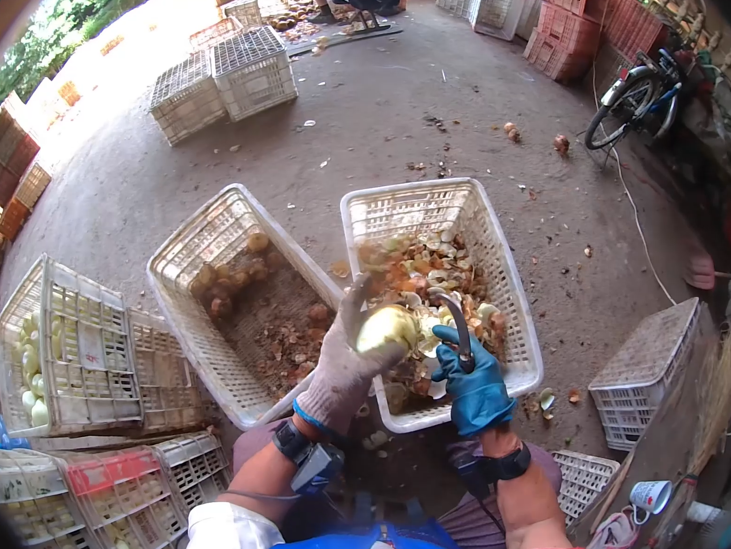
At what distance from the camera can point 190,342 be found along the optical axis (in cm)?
56.2

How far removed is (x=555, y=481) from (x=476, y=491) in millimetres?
127

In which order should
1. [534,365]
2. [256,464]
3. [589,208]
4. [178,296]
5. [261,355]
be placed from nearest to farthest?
[256,464], [534,365], [178,296], [261,355], [589,208]

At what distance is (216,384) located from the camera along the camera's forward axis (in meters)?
0.528

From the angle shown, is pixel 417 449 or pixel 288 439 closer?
pixel 288 439

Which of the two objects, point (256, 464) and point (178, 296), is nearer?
point (256, 464)

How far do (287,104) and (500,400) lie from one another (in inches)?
55.37

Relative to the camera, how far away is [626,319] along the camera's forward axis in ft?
2.640

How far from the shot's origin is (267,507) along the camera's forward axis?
0.789 feet

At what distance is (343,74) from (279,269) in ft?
3.709

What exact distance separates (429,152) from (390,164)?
0.172m

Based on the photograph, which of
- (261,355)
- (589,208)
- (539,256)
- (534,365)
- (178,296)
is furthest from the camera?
(589,208)

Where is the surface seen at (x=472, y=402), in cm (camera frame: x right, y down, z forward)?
(12.4, 14.8, 29.3)

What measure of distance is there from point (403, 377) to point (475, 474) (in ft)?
1.044

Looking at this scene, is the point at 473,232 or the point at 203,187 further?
the point at 203,187

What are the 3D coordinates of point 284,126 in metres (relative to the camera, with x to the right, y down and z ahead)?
(-0.363, -0.660, 1.126)

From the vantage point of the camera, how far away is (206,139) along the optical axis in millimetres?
1098

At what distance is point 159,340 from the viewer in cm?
66.1

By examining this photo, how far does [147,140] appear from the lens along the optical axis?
3.694 feet

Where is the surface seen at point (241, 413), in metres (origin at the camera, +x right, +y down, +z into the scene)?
(-0.269, 0.293, 0.524)

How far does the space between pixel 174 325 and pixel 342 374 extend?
504mm

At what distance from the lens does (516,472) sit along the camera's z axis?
0.823 feet

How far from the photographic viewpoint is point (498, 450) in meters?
0.268
